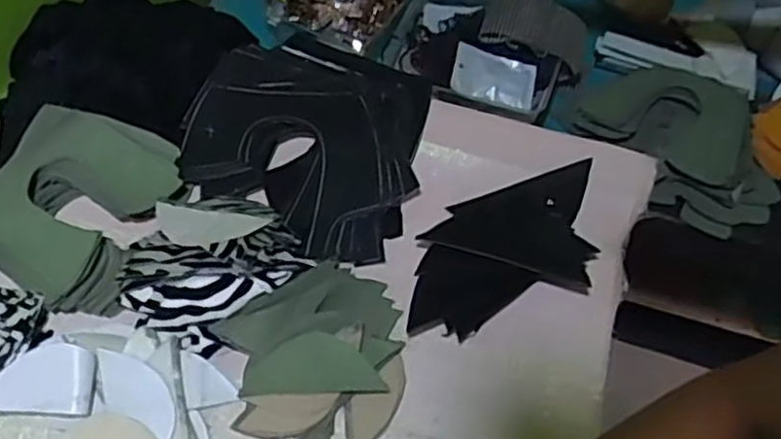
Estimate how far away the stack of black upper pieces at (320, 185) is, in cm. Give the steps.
Edge pixels: (190, 107), (419, 189)
Physical size ≈ 22.9 cm
Size in the image = sqrt((419 - 190)^2 + (189 - 107)^2) = 243 px
Focal length ≈ 740 px
Depth = focal length * physical size / size in the image = 740 * 22.9 / 243 = 69.7 cm
